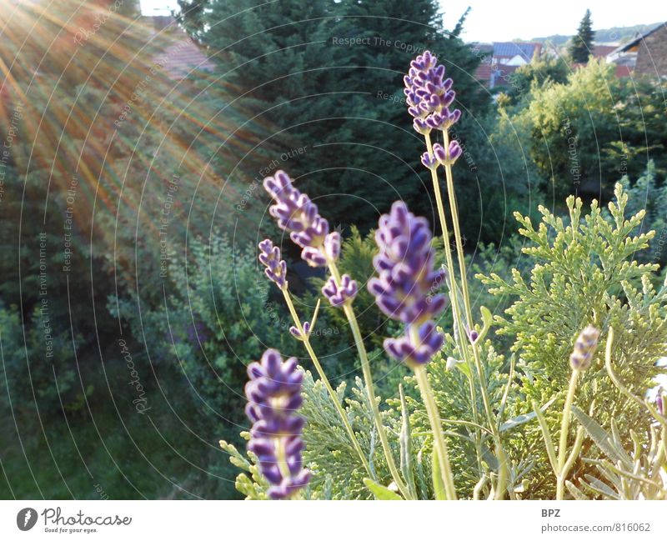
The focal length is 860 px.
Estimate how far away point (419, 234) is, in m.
0.26
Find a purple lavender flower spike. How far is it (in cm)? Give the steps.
Location: (408, 284)
Edges: (397, 201), (417, 364)
Size in the image = sqrt((417 - 397)**2 + (364 - 201)**2) = 164 px
Actual size ~ 5.0 cm
Distance = focal length * actual size / size in the image = 860 * 5.0 / 164 = 26.2 cm
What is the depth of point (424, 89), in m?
0.36
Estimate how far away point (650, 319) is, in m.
0.39
